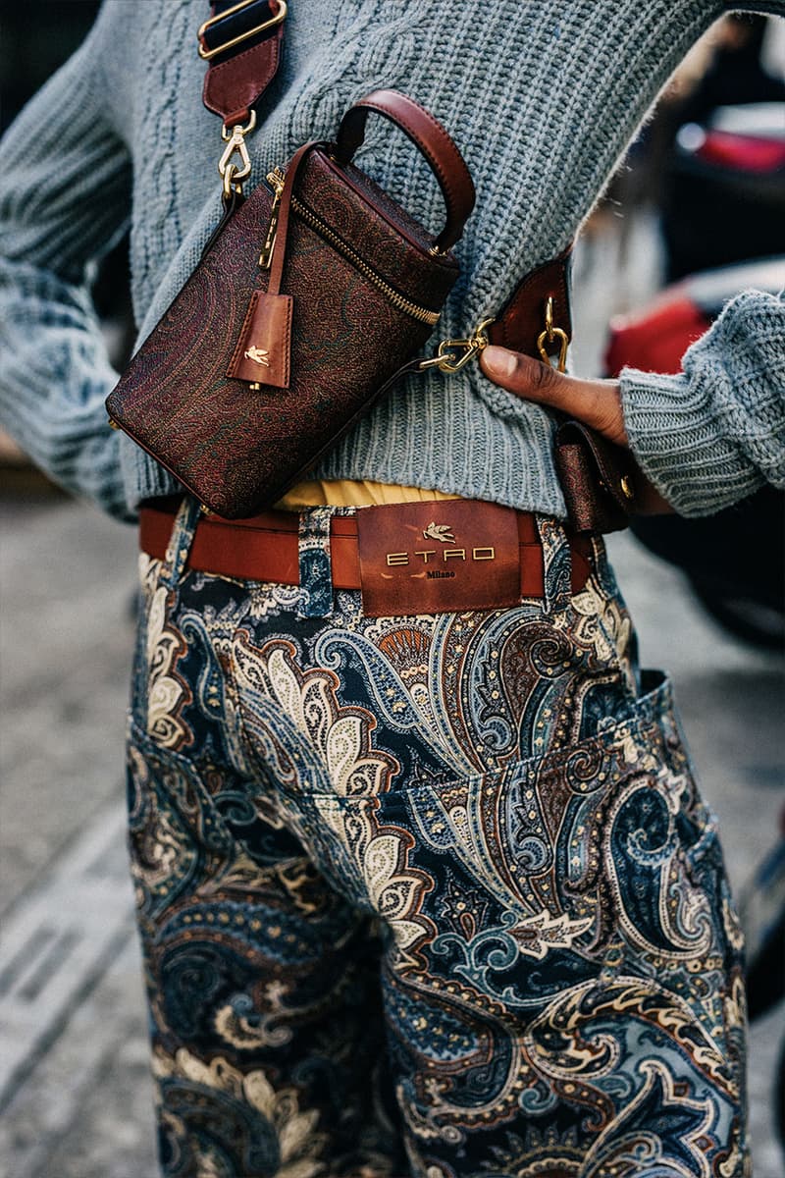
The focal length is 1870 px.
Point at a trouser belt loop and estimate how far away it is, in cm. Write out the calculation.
Pixel: (316, 563)
Endpoints: (314, 508), (316, 616)
Size in pixels = √((316 − 314)² + (616 − 508)²) = 108 px
Actual size ≈ 6.9 cm
Distance = focal length × actual size ÷ size in pixels = 1870 × 6.9 ÷ 108 = 119.5 cm
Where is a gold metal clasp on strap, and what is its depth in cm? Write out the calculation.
Pixel: (232, 149)
Endpoints: (226, 200), (252, 111)
Size in pixels = √((252 − 226)² + (200 − 111)²) = 93 px
Actual size ≈ 5.8 cm
Distance = focal length × actual size ÷ size in pixels = 1870 × 5.8 ÷ 93 = 116.6 cm
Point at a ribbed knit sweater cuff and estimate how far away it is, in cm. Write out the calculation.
Pixel: (682, 443)
Endpoints: (630, 369), (726, 506)
Size in pixels = √((726 − 630)² + (506 − 369)²) = 167 px
Actual size ≈ 10.9 cm
Distance = focal length × actual size ÷ size in pixels = 1870 × 10.9 ÷ 167 = 122.1 cm
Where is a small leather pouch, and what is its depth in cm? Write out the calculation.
Pixel: (294, 317)
Endpoints: (178, 476), (439, 126)
Size in pixels = √((439 − 178)² + (476 − 126)²) = 437 px
Actual size ≈ 26.5 cm
Distance = focal length × actual size ÷ size in pixels = 1870 × 26.5 ÷ 437 = 113.4 cm
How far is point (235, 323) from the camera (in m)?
1.144
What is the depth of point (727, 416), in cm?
118.6
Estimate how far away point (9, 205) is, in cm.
140.8
